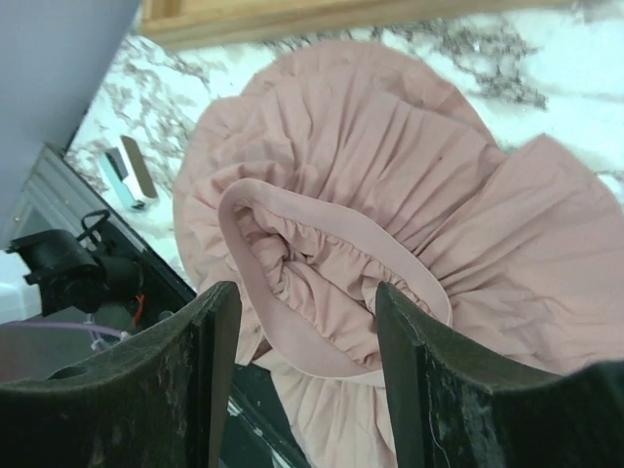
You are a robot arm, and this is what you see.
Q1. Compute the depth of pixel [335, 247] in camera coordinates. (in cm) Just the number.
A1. 38.7

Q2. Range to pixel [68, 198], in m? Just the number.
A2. 0.652

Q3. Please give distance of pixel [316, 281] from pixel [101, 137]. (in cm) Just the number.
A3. 43.9

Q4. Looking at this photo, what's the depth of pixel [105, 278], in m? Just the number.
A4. 0.500

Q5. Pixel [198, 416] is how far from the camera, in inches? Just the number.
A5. 3.9

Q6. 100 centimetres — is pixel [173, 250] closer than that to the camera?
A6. Yes.

